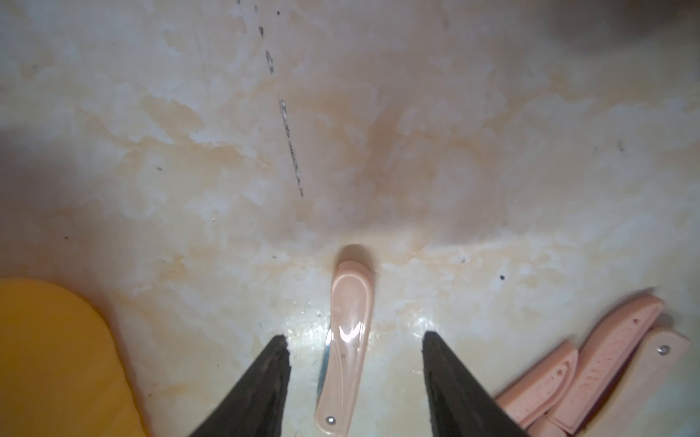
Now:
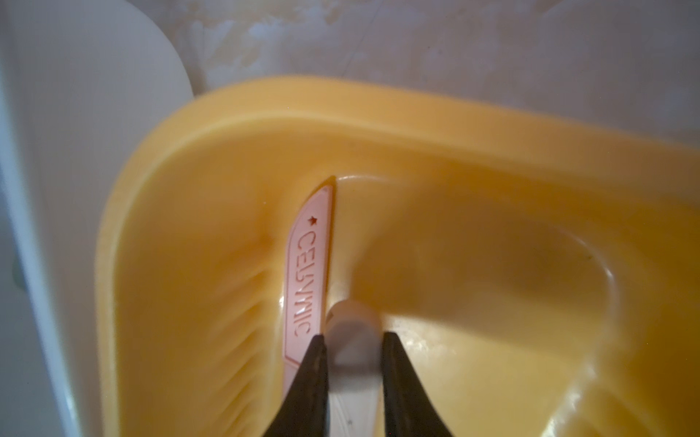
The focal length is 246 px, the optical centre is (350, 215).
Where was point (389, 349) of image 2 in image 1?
on the gripper
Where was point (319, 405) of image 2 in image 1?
on the gripper
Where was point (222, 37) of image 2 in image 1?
out of view
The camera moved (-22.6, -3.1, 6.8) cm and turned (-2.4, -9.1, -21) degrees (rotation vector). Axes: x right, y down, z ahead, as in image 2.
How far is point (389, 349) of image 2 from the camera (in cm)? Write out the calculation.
Same point in image 1: it moves with the camera, so can't triangulate
Depth by eye: about 8.6 cm
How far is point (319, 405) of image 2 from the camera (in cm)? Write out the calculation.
Same point in image 1: it moves with the camera, so can't triangulate
Depth by eye: about 6.9 cm
